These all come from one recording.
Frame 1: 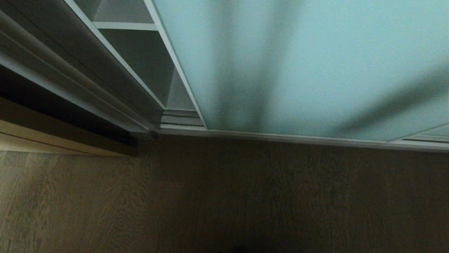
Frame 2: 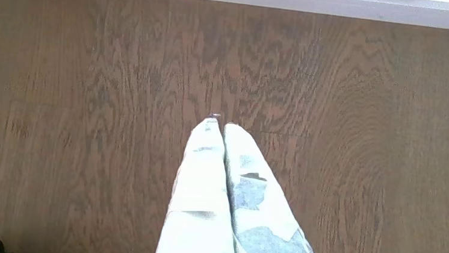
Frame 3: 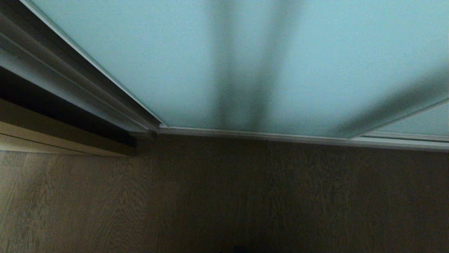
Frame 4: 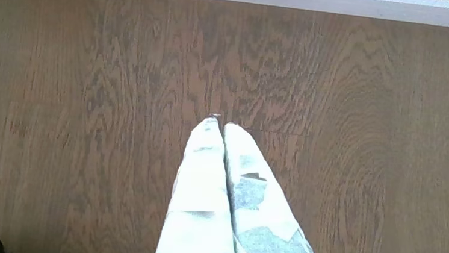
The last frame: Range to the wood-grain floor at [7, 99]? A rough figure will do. It's roughly 652 mm from the lens.
